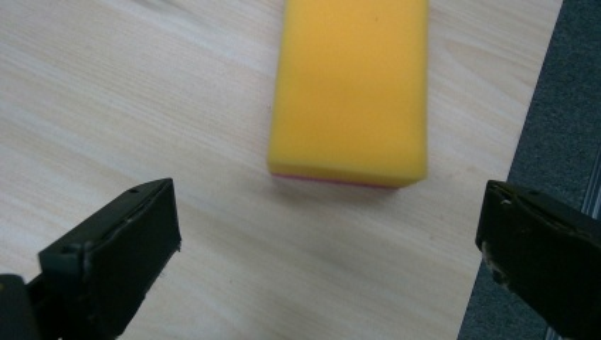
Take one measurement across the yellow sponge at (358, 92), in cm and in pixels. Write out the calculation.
Actual span ≈ 6.7 cm
Opposite edges: (276, 92), (426, 93)
Span in pixels = √((426 - 276)² + (93 - 92)²) = 150 px
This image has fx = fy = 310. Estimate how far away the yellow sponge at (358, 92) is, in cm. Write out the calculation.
Distance = focal length × actual span / span in pixels = 310 × 6.7 / 150 = 13.8 cm
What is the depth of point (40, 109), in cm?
16.1
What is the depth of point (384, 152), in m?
0.13
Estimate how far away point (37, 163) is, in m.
0.15
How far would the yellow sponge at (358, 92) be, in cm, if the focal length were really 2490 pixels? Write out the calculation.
Distance = focal length × actual span / span in pixels = 2490 × 6.7 / 150 = 111.2 cm
